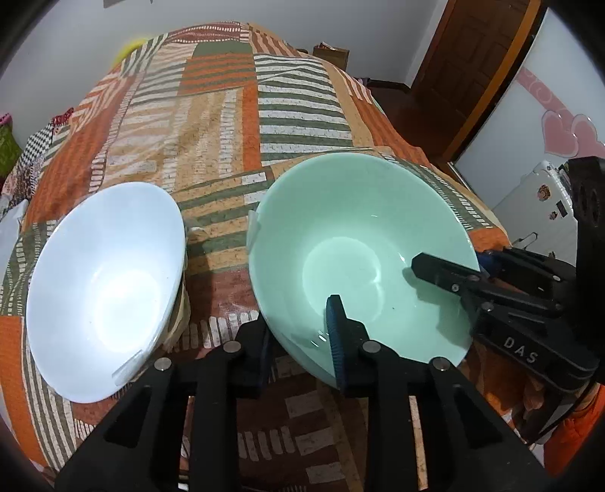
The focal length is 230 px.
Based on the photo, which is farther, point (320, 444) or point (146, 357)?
point (320, 444)

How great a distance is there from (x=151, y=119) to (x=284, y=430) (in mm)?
341

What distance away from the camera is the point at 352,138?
282 mm

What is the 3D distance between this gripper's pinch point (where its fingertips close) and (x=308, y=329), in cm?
1.6

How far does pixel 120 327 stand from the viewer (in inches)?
4.44

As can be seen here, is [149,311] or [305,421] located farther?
[149,311]

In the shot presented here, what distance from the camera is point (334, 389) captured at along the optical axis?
0.111 m

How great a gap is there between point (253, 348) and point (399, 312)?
108 millimetres

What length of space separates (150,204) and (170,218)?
2.8cm

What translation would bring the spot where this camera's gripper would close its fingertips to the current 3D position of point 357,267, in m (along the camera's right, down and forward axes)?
(0.038, -0.019, 0.029)

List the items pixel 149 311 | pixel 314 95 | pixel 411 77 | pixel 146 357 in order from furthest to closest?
pixel 411 77
pixel 314 95
pixel 149 311
pixel 146 357

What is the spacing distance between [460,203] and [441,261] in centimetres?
12.1

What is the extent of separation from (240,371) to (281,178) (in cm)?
9.7

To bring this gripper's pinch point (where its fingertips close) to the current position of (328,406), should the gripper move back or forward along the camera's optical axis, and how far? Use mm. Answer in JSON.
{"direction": "back", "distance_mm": 27}

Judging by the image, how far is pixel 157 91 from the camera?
0.237 meters

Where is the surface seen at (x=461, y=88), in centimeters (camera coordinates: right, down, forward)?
(121.2, -119.4, 116.6)

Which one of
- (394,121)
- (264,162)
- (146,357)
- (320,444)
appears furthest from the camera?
(394,121)

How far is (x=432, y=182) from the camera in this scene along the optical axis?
0.213 m

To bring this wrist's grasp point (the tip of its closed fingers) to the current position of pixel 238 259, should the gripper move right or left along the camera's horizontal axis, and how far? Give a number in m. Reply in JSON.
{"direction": "left", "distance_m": 0.041}

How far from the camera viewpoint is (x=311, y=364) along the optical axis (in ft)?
0.279

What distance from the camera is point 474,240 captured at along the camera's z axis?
0.540 ft

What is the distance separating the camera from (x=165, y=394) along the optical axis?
0.160 ft

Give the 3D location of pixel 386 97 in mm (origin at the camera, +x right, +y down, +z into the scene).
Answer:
(707, -1247, 1591)

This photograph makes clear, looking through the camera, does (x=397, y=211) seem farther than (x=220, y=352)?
Yes

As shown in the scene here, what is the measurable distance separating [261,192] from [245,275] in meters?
0.069

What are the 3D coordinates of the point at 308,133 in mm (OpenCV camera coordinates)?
(6, -136, 261)

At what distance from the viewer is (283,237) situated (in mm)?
132
